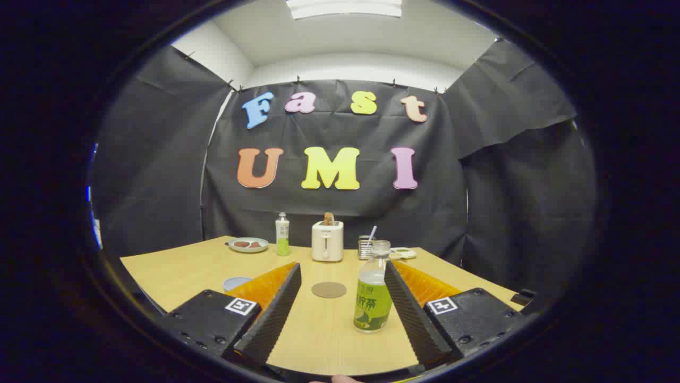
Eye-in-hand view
**Quick one: the white toaster @ (327, 242) or the spot @ (236, 282), which is farther out from the camera?**
the white toaster

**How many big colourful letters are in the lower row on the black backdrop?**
three

**Between the spot @ (373, 232) and the round brown coaster @ (329, 289), what's closest to the camera?**
the round brown coaster

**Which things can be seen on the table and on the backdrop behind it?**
A white toaster, bottles with green labels, a plate with brown food and colourful letters are in view.

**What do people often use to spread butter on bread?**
a butter knife

**Range to the small dish @ (403, 252)?**
69.3 cm

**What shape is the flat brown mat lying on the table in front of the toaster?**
round

**What's the camera's distance to pixel (343, 136)?**
101.5 cm

